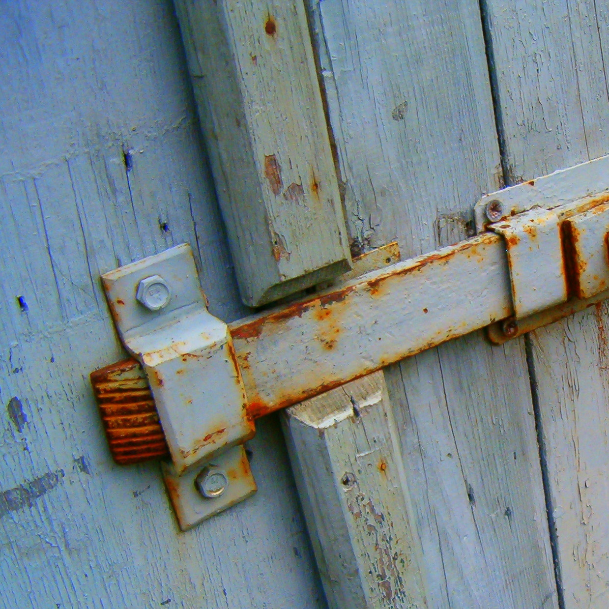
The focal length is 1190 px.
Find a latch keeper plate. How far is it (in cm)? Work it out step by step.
Pixel: (534, 261)
Endpoints: (529, 211), (539, 309)
Apparent span = √((539 − 529)² + (309 − 211)²) = 99 px
Real span ≈ 4.4 cm
Distance from the camera = focal length × real span / apparent span = 1190 × 4.4 / 99 = 52.9 cm
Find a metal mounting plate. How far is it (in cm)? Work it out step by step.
Pixel: (182, 357)
Endpoints: (144, 260), (218, 451)
Apparent span = √((218 − 144)² + (451 − 260)²) = 205 px
Real span ≈ 7.9 cm
Distance from the camera = focal length × real span / apparent span = 1190 × 7.9 / 205 = 45.9 cm
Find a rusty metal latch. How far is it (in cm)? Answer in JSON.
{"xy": [466, 280], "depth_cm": 51.5}
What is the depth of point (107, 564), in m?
0.478
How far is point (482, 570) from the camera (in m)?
0.581
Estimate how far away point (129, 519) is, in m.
0.479
